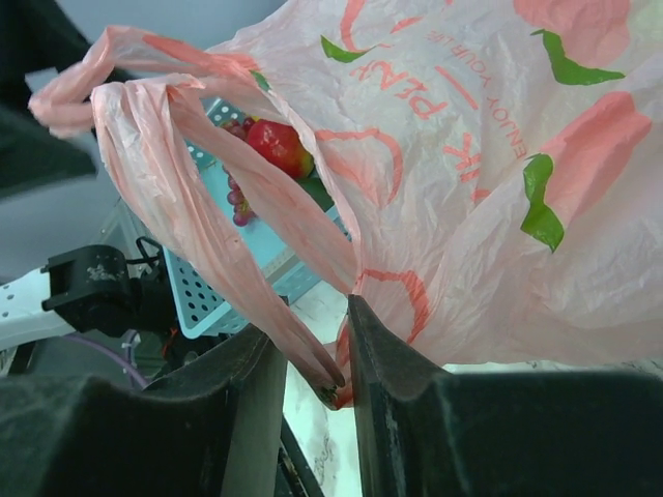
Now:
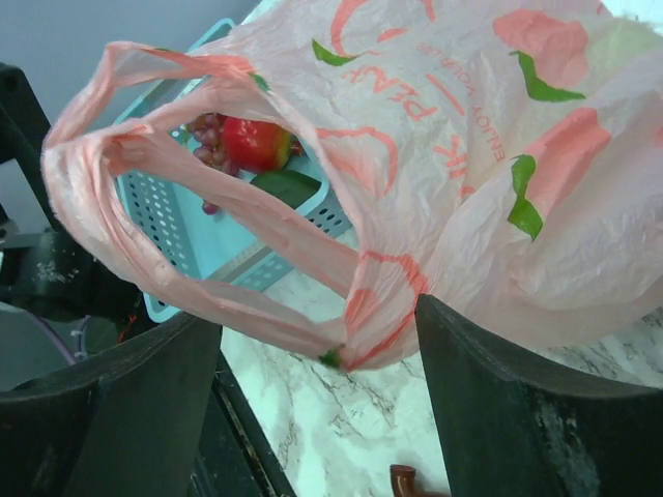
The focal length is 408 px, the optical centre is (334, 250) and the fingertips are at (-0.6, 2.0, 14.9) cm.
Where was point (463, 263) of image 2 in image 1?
[462, 284]
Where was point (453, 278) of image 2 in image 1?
[451, 301]
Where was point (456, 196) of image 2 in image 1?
[468, 201]
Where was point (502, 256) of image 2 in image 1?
[517, 270]
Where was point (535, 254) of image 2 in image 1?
[561, 265]
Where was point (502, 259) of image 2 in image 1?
[517, 274]
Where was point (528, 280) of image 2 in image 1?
[554, 296]
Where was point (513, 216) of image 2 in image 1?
[527, 225]
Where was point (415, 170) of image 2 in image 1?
[423, 174]
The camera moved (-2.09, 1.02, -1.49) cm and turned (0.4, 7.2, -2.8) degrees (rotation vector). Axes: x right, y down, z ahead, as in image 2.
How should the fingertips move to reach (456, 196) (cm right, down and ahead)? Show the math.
Match in image 1: (468, 201)
Lens distortion: small
Corrected for the turn = (468, 201) rotated by (-0.4, -7.2, 2.8) degrees = (415, 211)
Parallax in x = 415 − 456 = -41 px
Pixels from centre = 415 − 334 = 81 px
Depth = (focal length × move right − pixels from centre × move ahead) / parallax = (408 × (-2.09) − 81 × (-1.49)) / (-41) = (-852.72 − (-120.69)) / (-41) = -732.03 / (-41) = 17.9 cm
Right of the camera = (x − centre x) × depth / focal length = (456 − 334) × 17.9 / 408 = 5.4 cm
Down from the camera = (y − centre y) × depth / focal length = (196 − 250) × 17.9 / 408 = -2.4 cm
From the fingertips = (right, down, depth) − fingertips = (5.4, -2.4, 17.9) − (-0.6, 2.0, 14.9) = (6.0, -4.4, 3.0) cm
If I closed now, would that point be between the fingertips? no
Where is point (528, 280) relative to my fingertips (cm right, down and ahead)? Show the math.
Match in image 1: (554, 296)
Lens distortion: small
Corrected for the turn = (554, 296) rotated by (-0.4, -7.2, 2.8) degrees = (490, 305)
Parallax in x = 490 − 528 = -38 px
Pixels from centre = 490 − 334 = 156 px
Depth = (focal length × move right − pixels from centre × move ahead) / parallax = (408 × (-2.09) − 156 × (-1.49)) / (-38) = (-852.72 − (-232.44)) / (-38) = -620.28 / (-38) = 16.3 cm
Right of the camera = (x − centre x) × depth / focal length = (528 − 334) × 16.3 / 408 = 7.8 cm
Down from the camera = (y − centre y) × depth / focal length = (280 − 250) × 16.3 / 408 = 1.2 cm
From the fingertips = (right, down, depth) − fingertips = (7.8, 1.2, 16.3) − (-0.6, 2.0, 14.9) = (8.4, -0.8, 1.4) cm
If I closed now, would that point be between the fingertips? no
